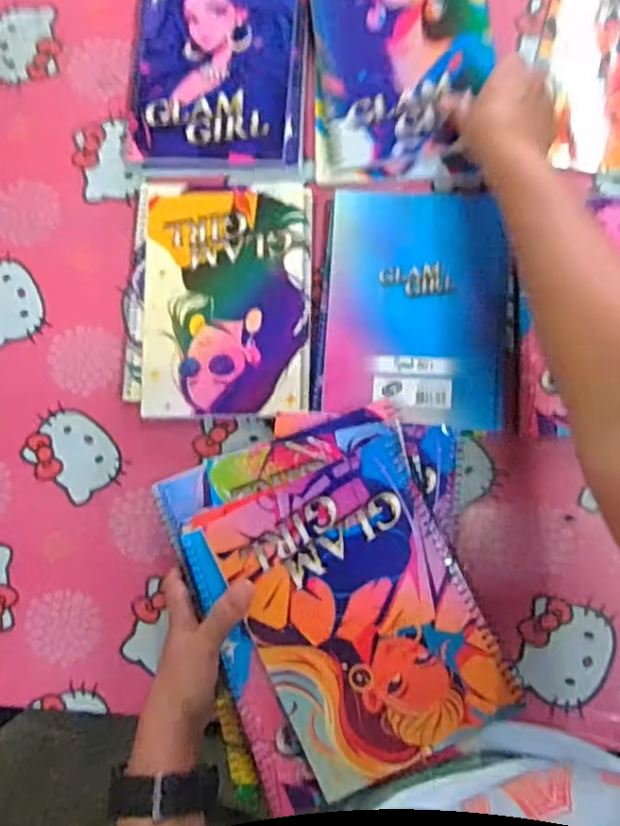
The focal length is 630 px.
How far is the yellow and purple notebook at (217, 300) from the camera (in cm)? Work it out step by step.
Edge pixels: (218, 189), (218, 416)
Actual span ≈ 19.9 cm
Span in the image = 416 - 189 = 227 px
Distance = focal length · actual span / span in the image = 630 · 19.9 / 227 = 55.2 cm
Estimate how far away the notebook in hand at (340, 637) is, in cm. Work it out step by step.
Edge pixels: (295, 478), (426, 753)
Actual span ≈ 20.6 cm
Span in the image = √((426 - 295)² + (753 - 478)²) = 305 px
Distance = focal length · actual span / span in the image = 630 · 20.6 / 305 = 42.6 cm
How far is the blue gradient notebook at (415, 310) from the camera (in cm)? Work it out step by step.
Edge pixels: (416, 193), (416, 422)
Actual span ≈ 19.1 cm
Span in the image = 422 - 193 = 229 px
Distance = focal length · actual span / span in the image = 630 · 19.1 / 229 = 52.5 cm
